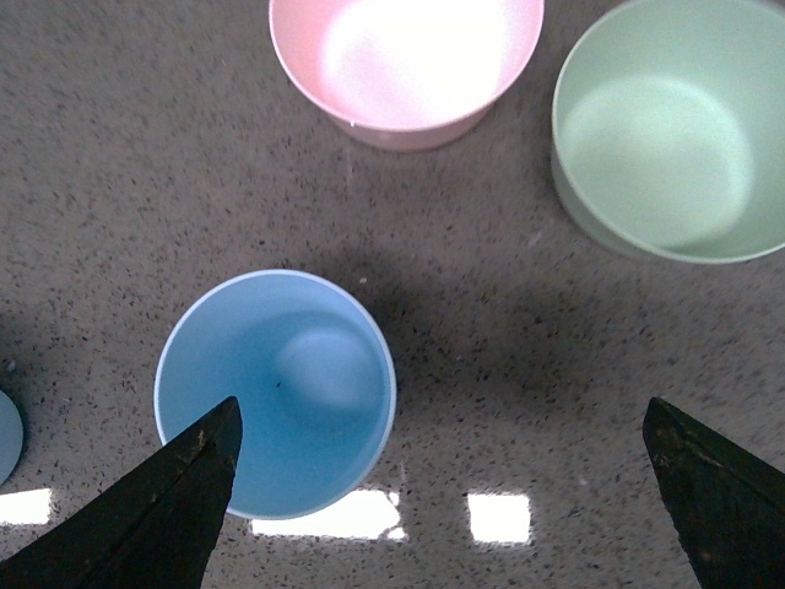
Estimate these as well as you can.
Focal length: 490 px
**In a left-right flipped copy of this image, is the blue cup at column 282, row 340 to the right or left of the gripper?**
right

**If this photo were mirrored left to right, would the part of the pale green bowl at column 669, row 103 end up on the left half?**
yes

